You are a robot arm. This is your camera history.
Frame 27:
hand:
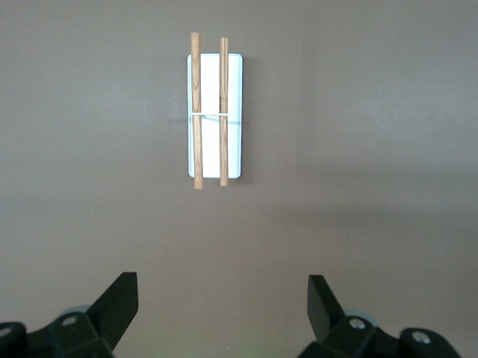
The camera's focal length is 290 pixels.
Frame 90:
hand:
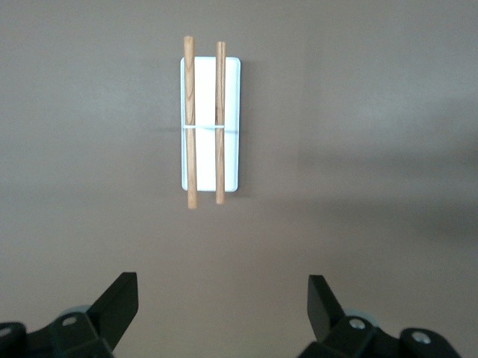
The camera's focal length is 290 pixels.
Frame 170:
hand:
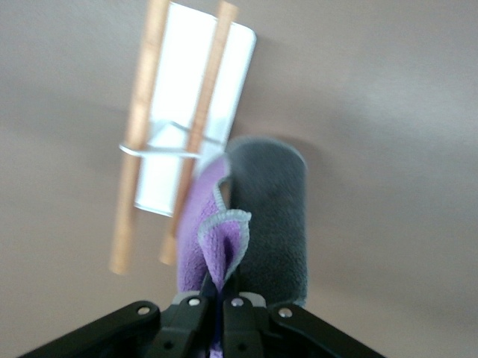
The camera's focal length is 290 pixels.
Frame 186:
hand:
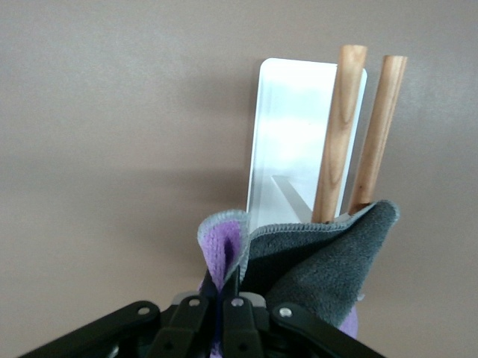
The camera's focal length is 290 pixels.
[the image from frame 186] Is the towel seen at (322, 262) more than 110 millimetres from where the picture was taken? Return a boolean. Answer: True
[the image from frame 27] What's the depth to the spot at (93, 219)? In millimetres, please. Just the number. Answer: 621
